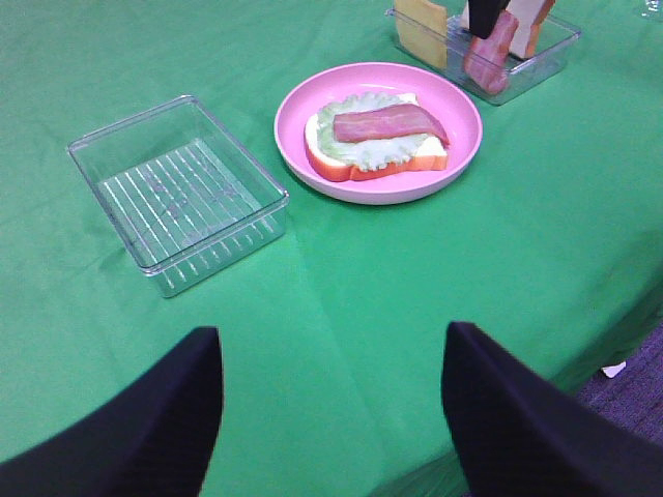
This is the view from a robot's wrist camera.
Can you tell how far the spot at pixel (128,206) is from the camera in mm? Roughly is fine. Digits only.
499
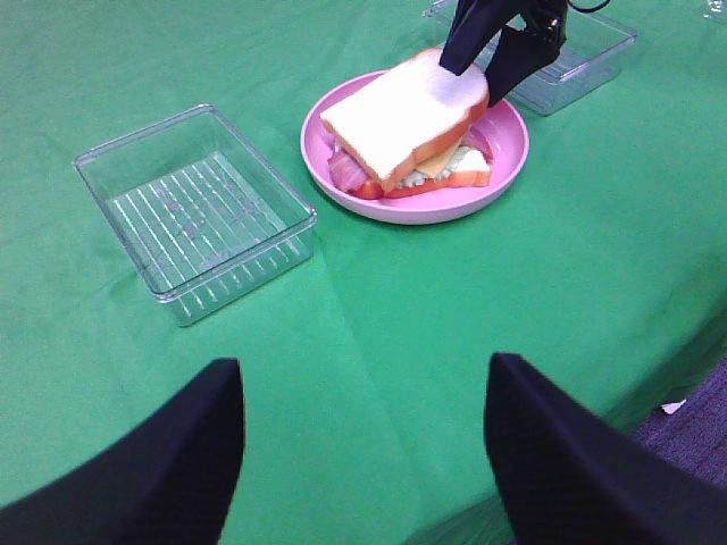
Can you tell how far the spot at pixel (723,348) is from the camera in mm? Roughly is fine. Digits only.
523
